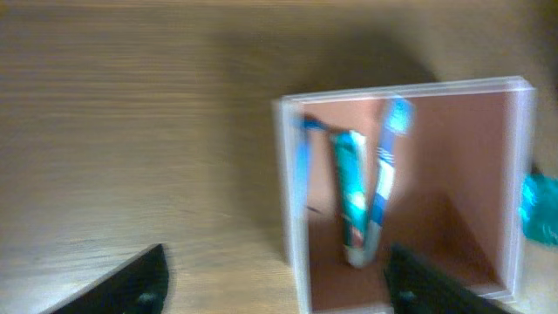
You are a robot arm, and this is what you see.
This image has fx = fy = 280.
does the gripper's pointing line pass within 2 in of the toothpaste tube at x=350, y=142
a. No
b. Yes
a
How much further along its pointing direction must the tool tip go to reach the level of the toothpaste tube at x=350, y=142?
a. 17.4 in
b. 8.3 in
b
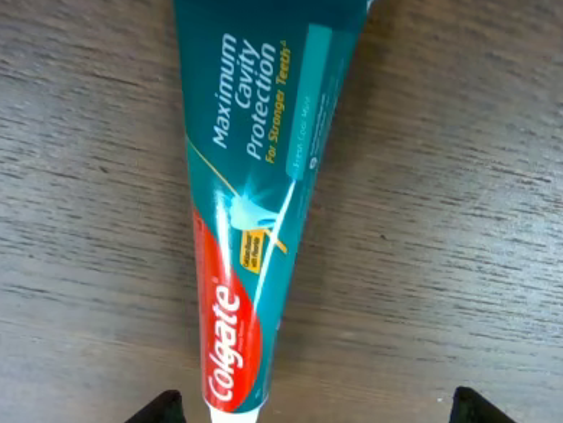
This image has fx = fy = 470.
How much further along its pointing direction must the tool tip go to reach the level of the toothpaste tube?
0.5 in.
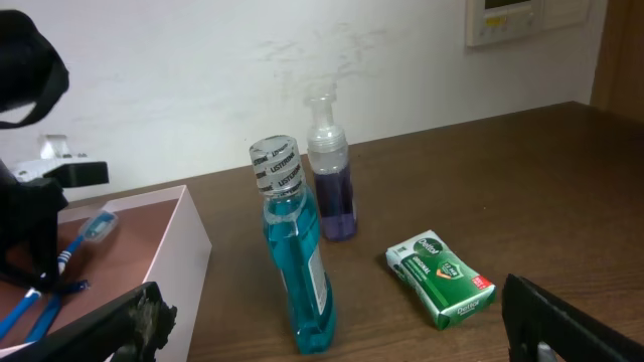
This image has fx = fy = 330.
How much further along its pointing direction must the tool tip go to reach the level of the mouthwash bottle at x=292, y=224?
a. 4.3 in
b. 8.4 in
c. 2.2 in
a
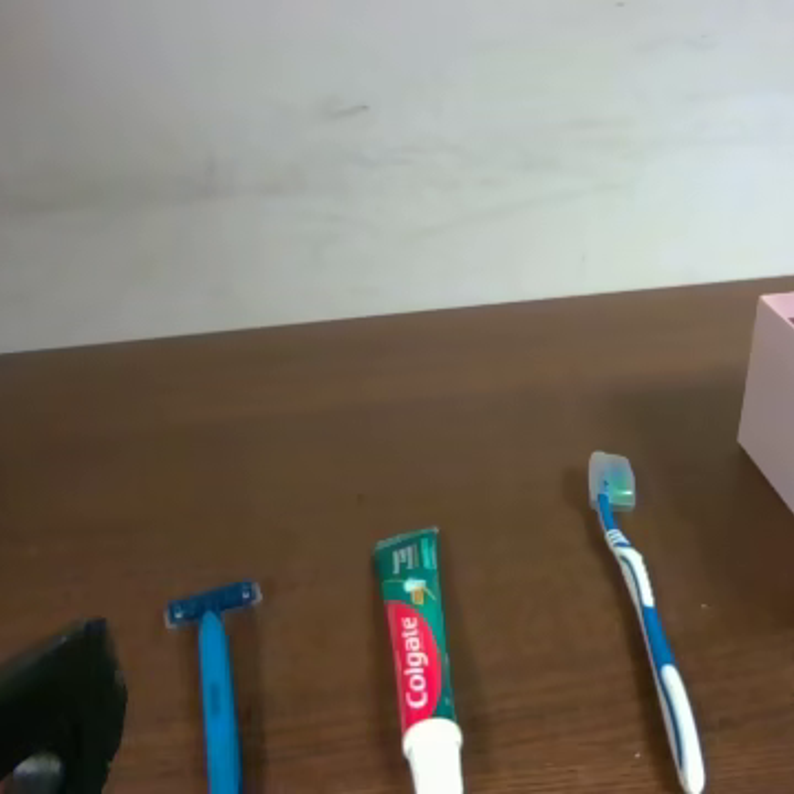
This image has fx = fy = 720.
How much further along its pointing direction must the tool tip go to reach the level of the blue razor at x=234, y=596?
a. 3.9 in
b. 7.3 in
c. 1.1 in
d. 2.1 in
b
